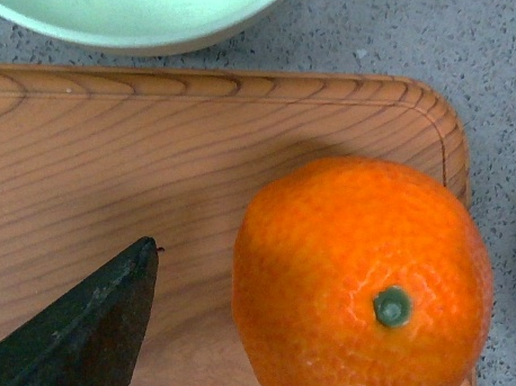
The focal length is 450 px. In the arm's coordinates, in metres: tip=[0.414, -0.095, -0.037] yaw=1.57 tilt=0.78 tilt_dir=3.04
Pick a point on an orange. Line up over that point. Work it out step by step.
Orange: pixel (359, 292)
Spot straight below the gripper: (343, 256)
Offset right in the image ≈ 0.003 m
Offset up in the image ≈ -0.008 m
Image right, in the arm's axes = (cos(yaw), sin(yaw)) = (cos(1.57), sin(1.57)) = (0.001, 1.000)
Image up, in the arm's axes = (-sin(yaw), cos(yaw)) = (-1.000, 0.001)
Move = offset right × image right + offset up × image up = 0.003 × (0.001, 1.000) + (-0.008) × (-1.000, 0.001) = (0.008, 0.003) m
New position = tip + move = (0.414, -0.095) + (0.008, 0.003) = (0.422, -0.092) m
Length of the move = √(0.008² + 0.003²) = 0.009 m
Already lined up (within 0.02 m)? 0.009 < 0.02, so yes
